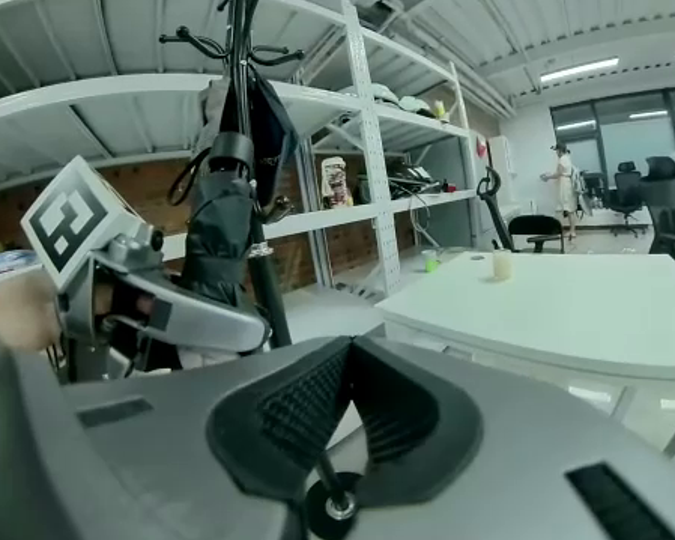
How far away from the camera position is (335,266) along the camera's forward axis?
5.104ft

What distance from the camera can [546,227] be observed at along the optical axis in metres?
1.308

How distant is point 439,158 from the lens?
155.3cm

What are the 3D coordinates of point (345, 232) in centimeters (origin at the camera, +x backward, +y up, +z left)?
(-157.3, 26.2, -5.1)

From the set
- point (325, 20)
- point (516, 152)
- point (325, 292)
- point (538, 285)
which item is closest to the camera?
point (538, 285)

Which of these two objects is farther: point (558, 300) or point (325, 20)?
point (325, 20)

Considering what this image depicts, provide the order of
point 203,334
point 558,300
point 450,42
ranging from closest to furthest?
point 203,334 < point 558,300 < point 450,42

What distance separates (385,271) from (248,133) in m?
0.695

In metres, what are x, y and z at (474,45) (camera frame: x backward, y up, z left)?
(-1.652, 2.702, -1.665)

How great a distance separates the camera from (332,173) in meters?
0.769

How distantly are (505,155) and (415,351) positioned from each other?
15.025ft

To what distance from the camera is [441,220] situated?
174.1 cm

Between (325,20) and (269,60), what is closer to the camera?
(269,60)

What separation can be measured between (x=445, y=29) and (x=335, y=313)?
2.998 m

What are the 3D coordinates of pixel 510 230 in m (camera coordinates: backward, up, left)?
(-1.553, 0.278, -1.427)

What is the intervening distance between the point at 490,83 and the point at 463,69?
144.7cm

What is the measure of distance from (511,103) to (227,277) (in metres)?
5.511

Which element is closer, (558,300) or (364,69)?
(558,300)

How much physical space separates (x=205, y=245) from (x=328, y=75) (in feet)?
4.741

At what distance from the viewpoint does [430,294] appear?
614 mm

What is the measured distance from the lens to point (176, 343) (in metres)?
0.132

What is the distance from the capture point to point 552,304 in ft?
1.258

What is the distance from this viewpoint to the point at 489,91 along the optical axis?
224.7 cm
